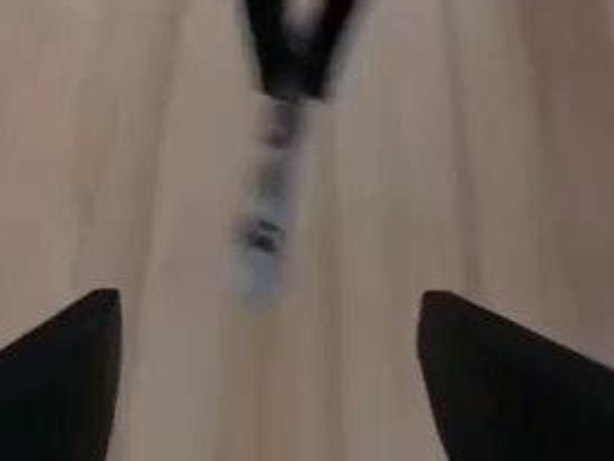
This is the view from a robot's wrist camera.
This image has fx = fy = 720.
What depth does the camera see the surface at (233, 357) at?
Seen from the camera, the surface at (233, 357) lies at a depth of 19.6 centimetres.
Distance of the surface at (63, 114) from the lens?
Relative to the camera, the surface at (63, 114) sits at a depth of 24.4 centimetres.
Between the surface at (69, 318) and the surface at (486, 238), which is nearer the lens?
Of the surface at (486, 238) and the surface at (69, 318), nearest the camera position is the surface at (69, 318).
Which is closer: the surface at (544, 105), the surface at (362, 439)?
Of the surface at (544, 105) and the surface at (362, 439), the one in front from the camera's view is the surface at (362, 439).
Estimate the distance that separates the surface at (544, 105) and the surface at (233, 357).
The distance separating the surface at (544, 105) and the surface at (233, 357) is roughly 12.0 centimetres.
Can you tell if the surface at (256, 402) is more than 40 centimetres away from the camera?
nope
